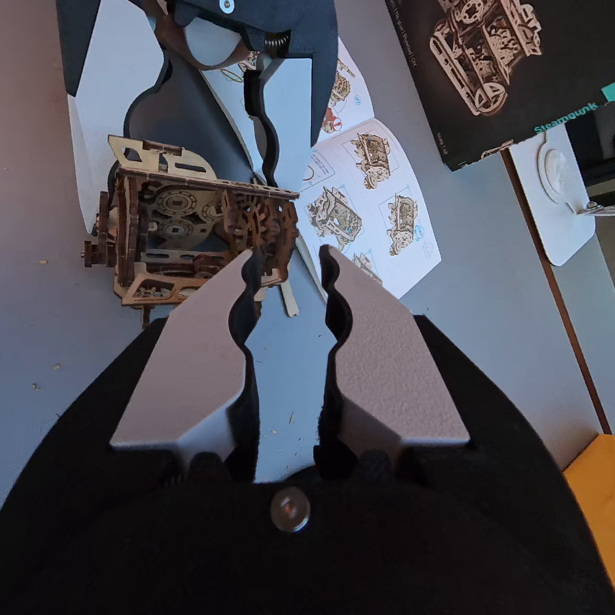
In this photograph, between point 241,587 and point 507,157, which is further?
point 507,157

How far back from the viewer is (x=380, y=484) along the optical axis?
56mm

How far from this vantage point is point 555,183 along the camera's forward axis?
43.9 centimetres

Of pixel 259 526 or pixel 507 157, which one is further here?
pixel 507 157

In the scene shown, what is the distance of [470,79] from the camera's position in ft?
0.932

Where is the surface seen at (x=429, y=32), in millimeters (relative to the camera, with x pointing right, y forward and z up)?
(114, 291, 260)

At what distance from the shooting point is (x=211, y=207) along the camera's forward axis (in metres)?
0.164

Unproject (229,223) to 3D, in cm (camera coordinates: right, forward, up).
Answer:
(-3.7, 15.3, 4.1)

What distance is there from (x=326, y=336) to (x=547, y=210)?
0.381 meters

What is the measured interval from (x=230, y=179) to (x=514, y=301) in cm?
35.0

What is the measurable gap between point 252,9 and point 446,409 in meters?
0.157

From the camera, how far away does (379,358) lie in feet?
0.273

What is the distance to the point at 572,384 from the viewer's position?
0.450 meters

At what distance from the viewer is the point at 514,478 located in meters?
0.062

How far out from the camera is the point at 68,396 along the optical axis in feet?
0.576

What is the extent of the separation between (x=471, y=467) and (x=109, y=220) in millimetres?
148

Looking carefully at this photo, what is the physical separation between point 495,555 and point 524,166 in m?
0.492

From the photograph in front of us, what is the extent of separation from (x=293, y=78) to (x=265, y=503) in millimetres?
166

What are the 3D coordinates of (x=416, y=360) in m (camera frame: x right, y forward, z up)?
(0.026, 0.083, -0.012)

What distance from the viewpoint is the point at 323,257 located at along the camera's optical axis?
0.128 m
